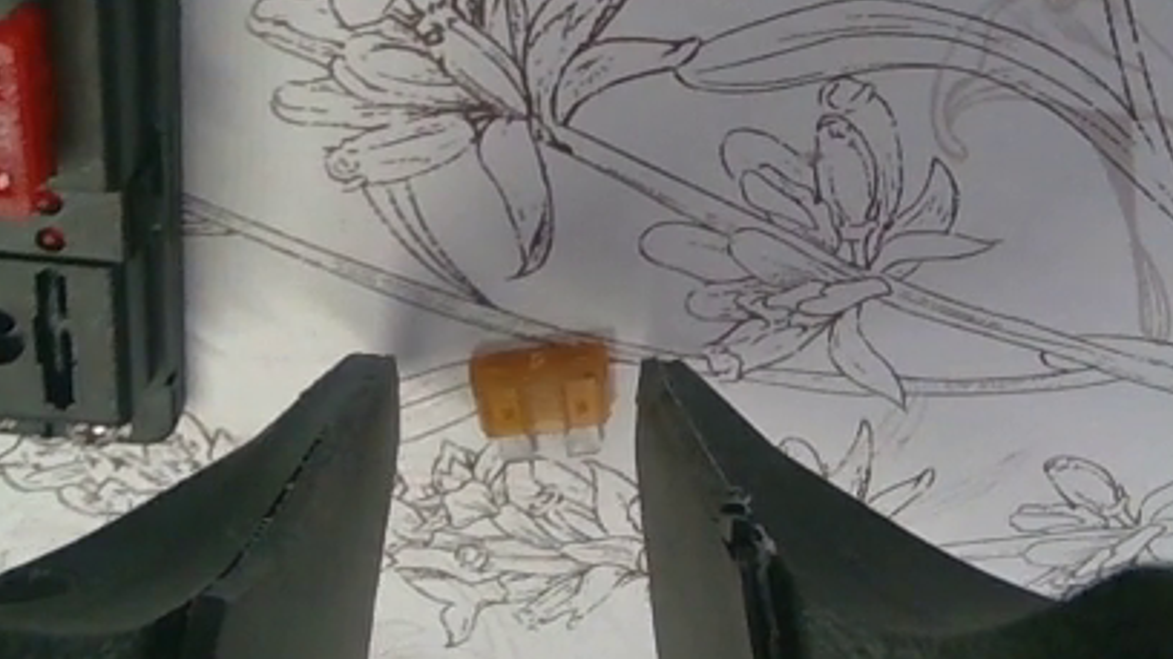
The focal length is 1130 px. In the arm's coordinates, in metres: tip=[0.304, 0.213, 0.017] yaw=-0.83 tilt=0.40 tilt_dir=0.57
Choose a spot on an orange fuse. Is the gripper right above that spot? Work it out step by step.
Orange fuse: at (539, 395)
Going straight down, the gripper lands at: (487, 351)
Offset right in the picture ≈ 0.007 m
Offset up in the picture ≈ -0.007 m
Picture right, in the arm's axes = (cos(yaw), sin(yaw)) = (cos(-0.83), sin(-0.83)) = (0.675, -0.738)
Picture up, in the arm's axes = (-sin(yaw), cos(yaw)) = (0.738, 0.675)
Move = offset right × picture right + offset up × picture up = 0.007 × (0.675, -0.738) + (-0.007) × (0.738, 0.675) = (0.000, -0.010) m
New position = tip + move = (0.304, 0.213) + (0.000, -0.010) = (0.304, 0.203) m
Distance to move = √(0.000² + (-0.010)²) = 0.010 m
Lined up (within 0.02 m)? 0.010 < 0.02, so yes
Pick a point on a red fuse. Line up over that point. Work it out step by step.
Red fuse: at (10, 93)
Going straight down, the gripper lands at: (487, 351)
Offset right in the picture ≈ -0.044 m
Offset up in the picture ≈ 0.050 m
Picture right, in the arm's axes = (cos(yaw), sin(yaw)) = (cos(-0.83), sin(-0.83)) = (0.675, -0.738)
Picture up, in the arm's axes = (-sin(yaw), cos(yaw)) = (0.738, 0.675)
Move = offset right × picture right + offset up × picture up = -0.044 × (0.675, -0.738) + 0.050 × (0.738, 0.675) = (0.007, 0.066) m
New position = tip + move = (0.304, 0.213) + (0.007, 0.066) = (0.311, 0.279) m
Distance to move = √(0.007² + 0.066²) = 0.066 m
Lined up already (within 0.02 m)? 0.066 ≥ 0.02, so no
